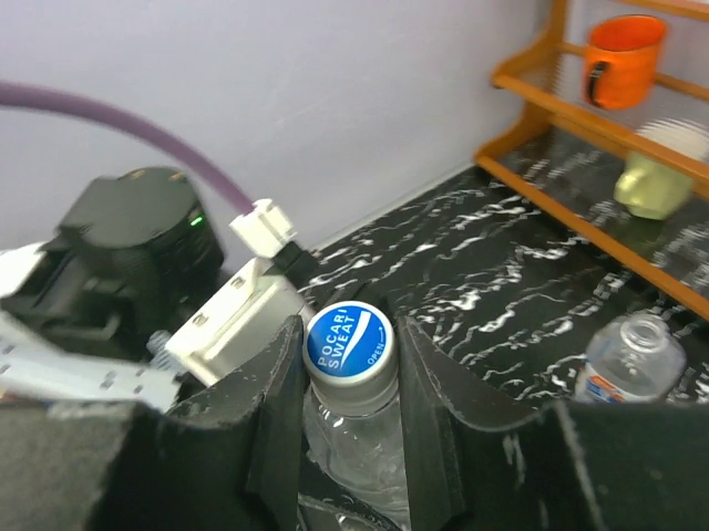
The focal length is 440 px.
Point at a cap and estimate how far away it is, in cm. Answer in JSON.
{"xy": [350, 360], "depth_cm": 12.4}
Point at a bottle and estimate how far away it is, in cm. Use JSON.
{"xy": [636, 362], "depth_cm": 35.0}
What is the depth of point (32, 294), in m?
0.266
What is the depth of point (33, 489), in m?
0.030
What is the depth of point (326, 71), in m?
0.633
